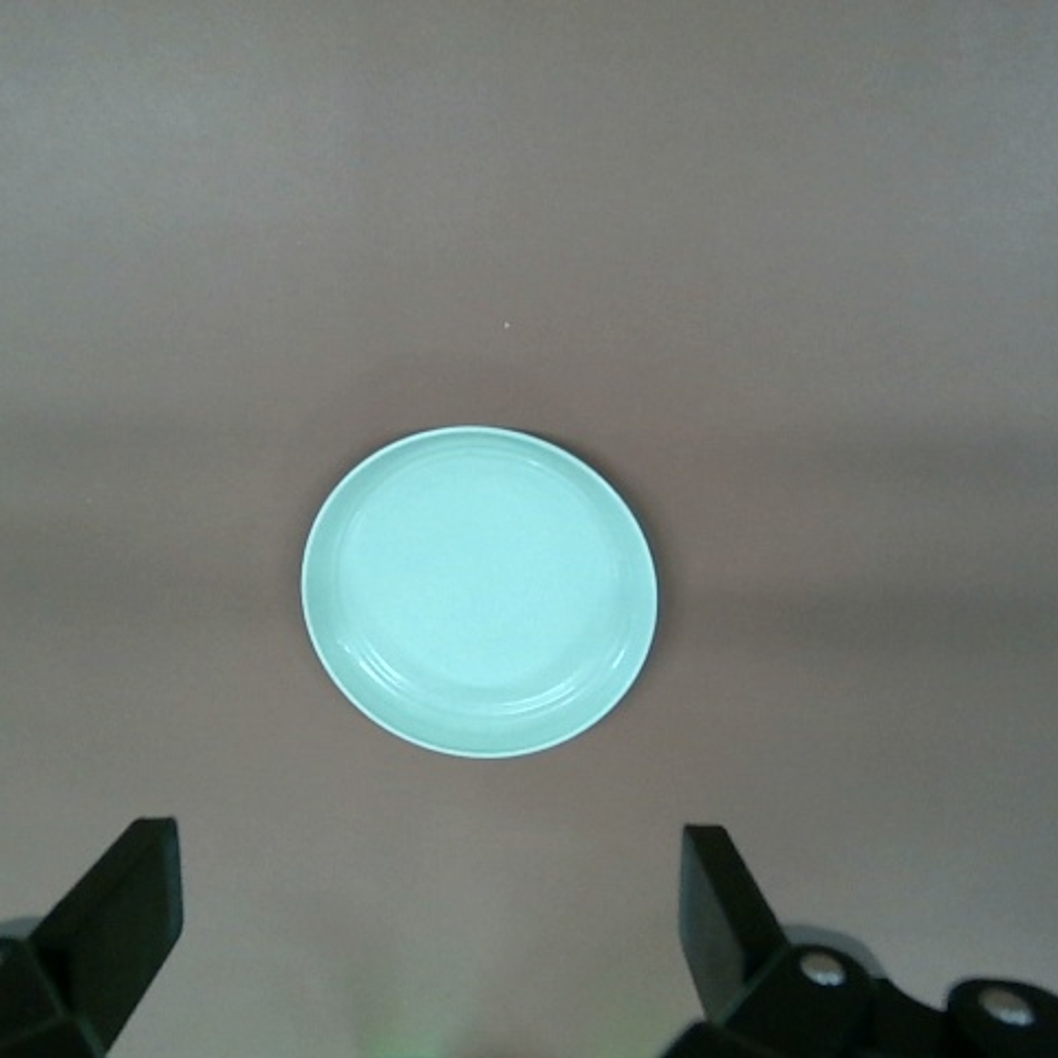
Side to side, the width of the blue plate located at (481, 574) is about 7.8 in.
